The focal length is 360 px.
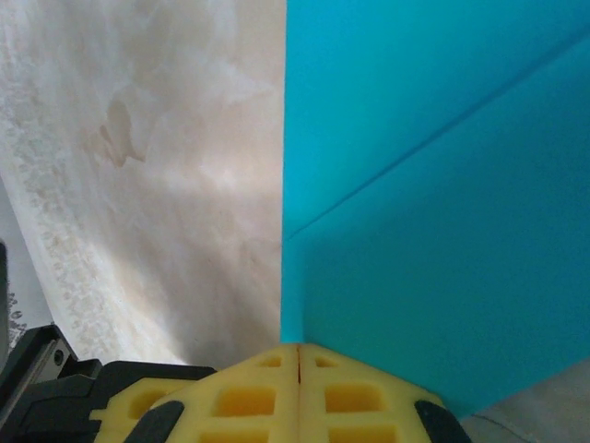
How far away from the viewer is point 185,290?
15.5 cm

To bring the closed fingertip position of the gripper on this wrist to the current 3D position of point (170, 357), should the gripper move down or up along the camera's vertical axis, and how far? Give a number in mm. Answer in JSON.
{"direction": "down", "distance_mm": 38}

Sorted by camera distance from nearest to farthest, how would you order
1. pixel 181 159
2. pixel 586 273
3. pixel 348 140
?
pixel 586 273 < pixel 348 140 < pixel 181 159

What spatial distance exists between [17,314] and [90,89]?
0.626 m

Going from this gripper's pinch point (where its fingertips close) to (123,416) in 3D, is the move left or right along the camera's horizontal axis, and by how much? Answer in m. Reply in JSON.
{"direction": "left", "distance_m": 0.051}

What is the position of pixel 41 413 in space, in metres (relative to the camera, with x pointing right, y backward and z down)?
(-0.074, -0.105, 0.055)

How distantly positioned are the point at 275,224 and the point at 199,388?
0.044 meters

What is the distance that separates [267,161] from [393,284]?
43 millimetres

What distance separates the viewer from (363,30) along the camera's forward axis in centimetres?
6.2

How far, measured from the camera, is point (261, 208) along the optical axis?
3.92 inches

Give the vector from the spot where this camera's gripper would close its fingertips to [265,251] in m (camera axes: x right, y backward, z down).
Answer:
(-0.009, -0.011, -0.028)

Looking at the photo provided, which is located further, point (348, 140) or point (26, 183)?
point (26, 183)

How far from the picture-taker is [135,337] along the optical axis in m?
0.244

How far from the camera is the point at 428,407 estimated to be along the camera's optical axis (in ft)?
0.202

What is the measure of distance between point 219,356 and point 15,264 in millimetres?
627

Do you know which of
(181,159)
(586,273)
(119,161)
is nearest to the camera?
(586,273)

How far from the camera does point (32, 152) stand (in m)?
0.306

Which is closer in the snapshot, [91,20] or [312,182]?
[312,182]

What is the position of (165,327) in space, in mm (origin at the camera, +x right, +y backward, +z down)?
(-68, -190, 54)

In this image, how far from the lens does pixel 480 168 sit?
0.055m

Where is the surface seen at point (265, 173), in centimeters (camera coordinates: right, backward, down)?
(-0.8, -9.4, -1.3)

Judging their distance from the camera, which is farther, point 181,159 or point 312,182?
point 181,159

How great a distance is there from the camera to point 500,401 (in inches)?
2.59

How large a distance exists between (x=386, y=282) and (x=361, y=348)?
0.018 metres

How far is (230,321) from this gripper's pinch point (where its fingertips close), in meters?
0.047

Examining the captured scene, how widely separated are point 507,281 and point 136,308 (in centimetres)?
21.2

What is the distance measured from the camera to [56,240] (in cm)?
35.4
